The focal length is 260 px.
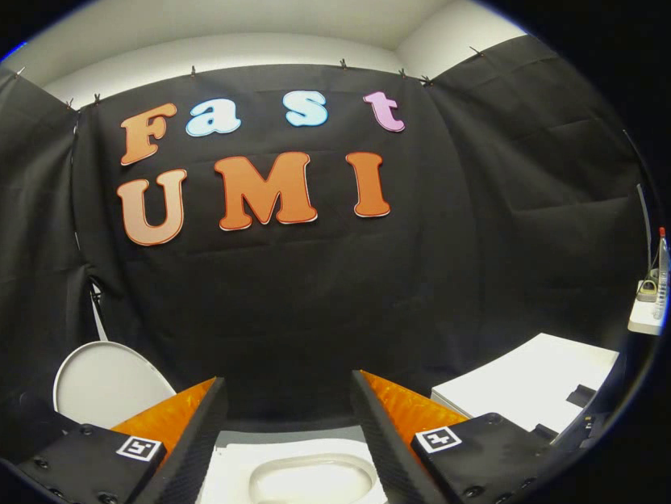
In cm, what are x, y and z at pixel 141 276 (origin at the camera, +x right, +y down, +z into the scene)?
(-89.6, 11.6, 98.8)

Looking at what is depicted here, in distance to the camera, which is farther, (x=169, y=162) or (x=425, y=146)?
(x=425, y=146)

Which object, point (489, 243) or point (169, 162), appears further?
point (489, 243)

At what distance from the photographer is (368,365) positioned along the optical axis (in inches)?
46.04

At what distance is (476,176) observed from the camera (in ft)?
3.985

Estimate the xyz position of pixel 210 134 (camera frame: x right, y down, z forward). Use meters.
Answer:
(-0.532, -0.634, 1.000)

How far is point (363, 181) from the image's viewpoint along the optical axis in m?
1.145

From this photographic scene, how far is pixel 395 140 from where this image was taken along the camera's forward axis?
1.214 metres

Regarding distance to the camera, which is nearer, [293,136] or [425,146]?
[293,136]

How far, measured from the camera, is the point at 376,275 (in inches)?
45.09

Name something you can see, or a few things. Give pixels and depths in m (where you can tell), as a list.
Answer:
- white toilet [295, 486]
- black cloth wall [279, 296]: 1.071 m
- small square black-and-white marker [139, 447]

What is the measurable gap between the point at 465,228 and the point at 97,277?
1.888m

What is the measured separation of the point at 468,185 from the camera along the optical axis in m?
1.263

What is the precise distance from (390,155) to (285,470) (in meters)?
1.426

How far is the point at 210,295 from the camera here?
1027mm

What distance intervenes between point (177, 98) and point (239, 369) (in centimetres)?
164.1

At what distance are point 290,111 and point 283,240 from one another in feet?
2.370

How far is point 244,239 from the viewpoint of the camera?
40.58 inches
